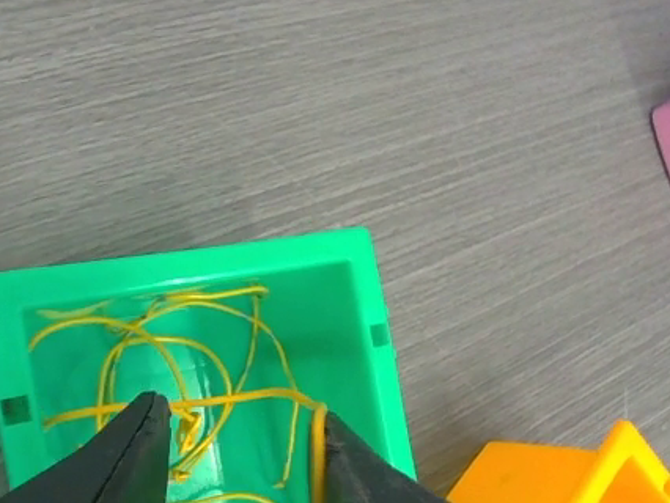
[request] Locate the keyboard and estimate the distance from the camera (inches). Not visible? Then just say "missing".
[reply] missing
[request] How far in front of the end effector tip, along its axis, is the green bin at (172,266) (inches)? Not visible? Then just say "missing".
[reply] 2.2 in
